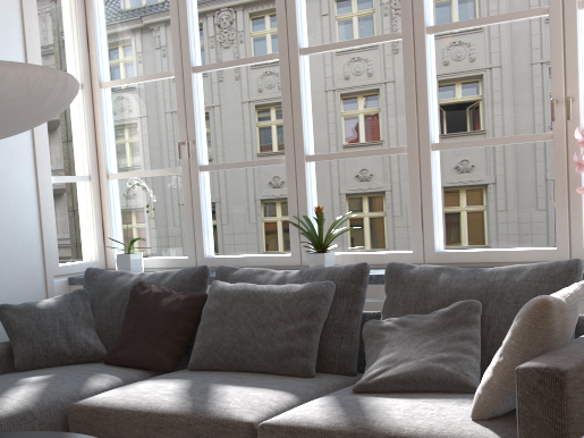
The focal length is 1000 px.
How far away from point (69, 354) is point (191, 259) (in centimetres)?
104

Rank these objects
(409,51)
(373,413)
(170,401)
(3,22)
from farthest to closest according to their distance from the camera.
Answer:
1. (3,22)
2. (409,51)
3. (170,401)
4. (373,413)

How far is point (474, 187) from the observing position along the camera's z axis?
6115cm

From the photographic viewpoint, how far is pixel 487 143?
15.2 ft

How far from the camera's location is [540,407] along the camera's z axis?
2954mm

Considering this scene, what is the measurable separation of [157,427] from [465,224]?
192 feet

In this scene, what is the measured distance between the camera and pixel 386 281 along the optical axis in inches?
168

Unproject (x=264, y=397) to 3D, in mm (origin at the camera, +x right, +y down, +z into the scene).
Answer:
(-104, 685, 3808)

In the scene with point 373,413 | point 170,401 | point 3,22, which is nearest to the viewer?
point 373,413

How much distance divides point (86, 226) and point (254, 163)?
37.9 meters

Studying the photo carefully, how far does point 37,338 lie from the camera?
477 centimetres

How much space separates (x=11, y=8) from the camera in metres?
5.43

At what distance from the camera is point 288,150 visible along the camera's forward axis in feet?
17.0

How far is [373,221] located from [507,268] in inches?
2382

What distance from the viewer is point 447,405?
346cm

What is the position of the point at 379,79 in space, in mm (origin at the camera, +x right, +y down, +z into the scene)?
(5377, -8571, 64081)

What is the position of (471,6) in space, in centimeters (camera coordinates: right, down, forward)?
(1041, -1234, 6099)

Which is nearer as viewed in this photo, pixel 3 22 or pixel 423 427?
pixel 423 427

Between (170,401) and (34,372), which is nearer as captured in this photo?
(170,401)

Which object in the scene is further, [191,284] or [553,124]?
[191,284]

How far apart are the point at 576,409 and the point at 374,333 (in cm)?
117

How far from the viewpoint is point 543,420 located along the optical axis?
2.95 meters

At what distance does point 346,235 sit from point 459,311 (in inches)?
2420
